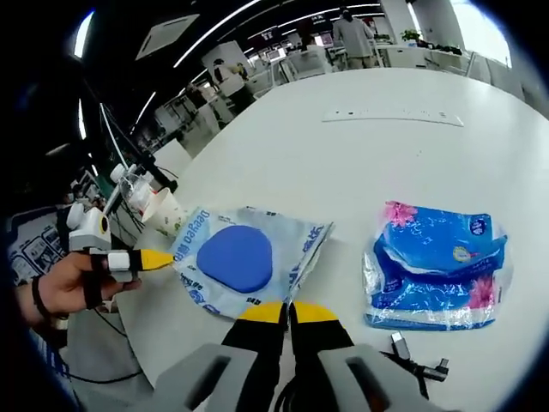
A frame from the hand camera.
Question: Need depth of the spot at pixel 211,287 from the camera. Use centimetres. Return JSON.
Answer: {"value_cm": 17.9}

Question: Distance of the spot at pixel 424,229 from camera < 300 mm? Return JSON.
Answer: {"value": true}

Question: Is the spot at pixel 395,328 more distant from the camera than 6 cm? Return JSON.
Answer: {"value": true}

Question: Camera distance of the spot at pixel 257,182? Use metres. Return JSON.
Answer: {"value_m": 0.287}

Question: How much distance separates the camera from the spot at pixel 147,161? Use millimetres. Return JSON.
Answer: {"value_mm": 492}

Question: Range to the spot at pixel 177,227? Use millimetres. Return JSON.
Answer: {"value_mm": 249}

